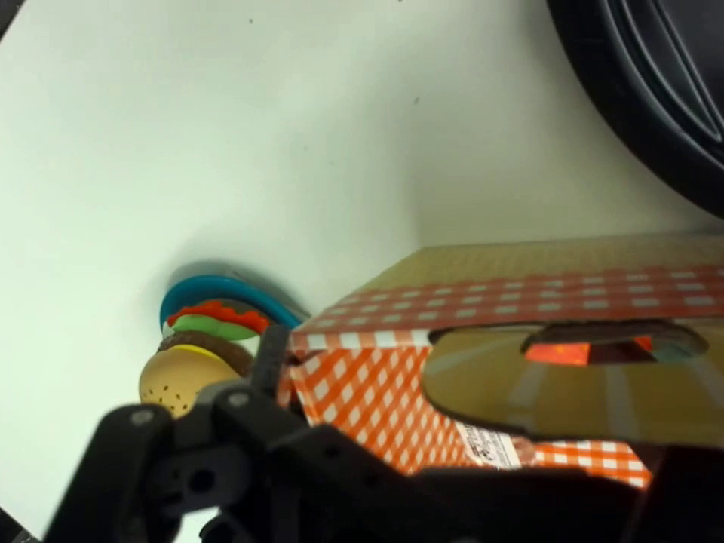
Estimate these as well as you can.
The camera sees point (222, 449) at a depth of eleven centimetres.
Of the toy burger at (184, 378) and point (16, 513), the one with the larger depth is point (16, 513).
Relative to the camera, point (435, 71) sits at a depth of twenty-two centimetres.
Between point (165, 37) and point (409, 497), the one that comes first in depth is point (409, 497).
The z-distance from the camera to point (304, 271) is twenty-nine centimetres.
